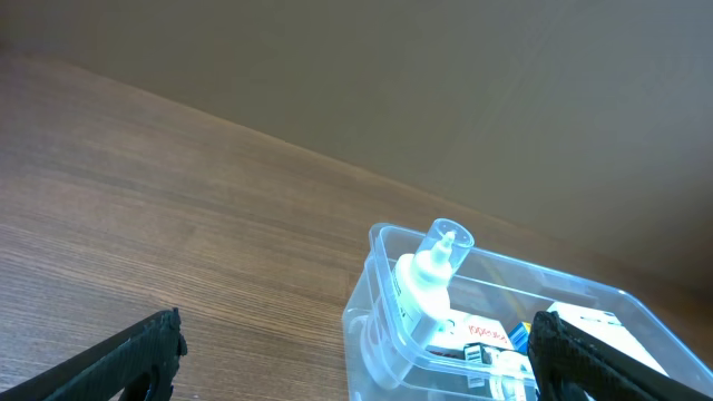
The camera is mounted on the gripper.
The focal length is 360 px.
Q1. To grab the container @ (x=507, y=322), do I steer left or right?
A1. right

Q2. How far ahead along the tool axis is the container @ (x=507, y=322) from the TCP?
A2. 22.1 cm

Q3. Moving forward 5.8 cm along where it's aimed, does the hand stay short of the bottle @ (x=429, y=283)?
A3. yes

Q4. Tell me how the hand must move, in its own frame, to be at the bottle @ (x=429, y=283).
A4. right by 4.9 cm; down by 8.4 cm; forward by 12.3 cm

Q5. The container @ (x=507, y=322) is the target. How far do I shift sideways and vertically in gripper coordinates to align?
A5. right by 16.2 cm; down by 21.6 cm

